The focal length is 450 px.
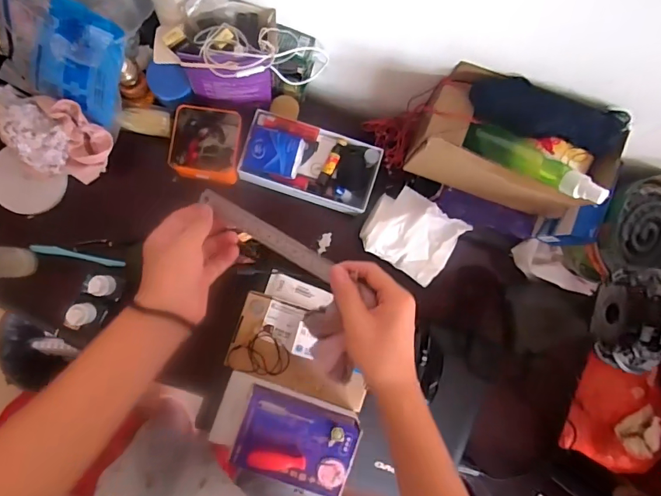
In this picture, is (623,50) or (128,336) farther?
(623,50)

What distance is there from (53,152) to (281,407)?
0.470 meters

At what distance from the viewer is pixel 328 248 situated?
0.695m

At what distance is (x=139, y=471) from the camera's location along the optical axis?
611mm

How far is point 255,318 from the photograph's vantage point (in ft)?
2.040

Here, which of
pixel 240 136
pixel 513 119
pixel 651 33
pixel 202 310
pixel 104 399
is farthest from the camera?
pixel 651 33

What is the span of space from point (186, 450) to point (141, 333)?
421mm

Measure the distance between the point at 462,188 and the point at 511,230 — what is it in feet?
0.356

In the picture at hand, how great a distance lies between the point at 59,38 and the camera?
1.625 feet

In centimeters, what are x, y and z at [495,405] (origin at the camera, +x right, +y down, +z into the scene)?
(24.8, 23.9, 71.6)

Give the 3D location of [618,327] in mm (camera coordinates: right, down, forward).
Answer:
(319, 89, 540)

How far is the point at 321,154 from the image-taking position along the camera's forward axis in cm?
65.2

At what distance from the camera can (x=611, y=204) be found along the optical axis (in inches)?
22.89

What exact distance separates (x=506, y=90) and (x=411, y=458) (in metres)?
0.383

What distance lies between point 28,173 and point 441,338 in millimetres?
653

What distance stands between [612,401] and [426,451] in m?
0.767

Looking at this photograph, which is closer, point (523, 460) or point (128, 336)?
point (128, 336)

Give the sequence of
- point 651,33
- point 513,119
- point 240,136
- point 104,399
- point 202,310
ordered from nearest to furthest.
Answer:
point 104,399 < point 202,310 < point 513,119 < point 240,136 < point 651,33

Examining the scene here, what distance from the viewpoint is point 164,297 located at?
373 mm

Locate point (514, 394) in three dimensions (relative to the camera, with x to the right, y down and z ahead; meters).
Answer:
(0.281, 0.225, 0.729)

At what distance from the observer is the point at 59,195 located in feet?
2.114

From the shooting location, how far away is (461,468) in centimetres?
69.9
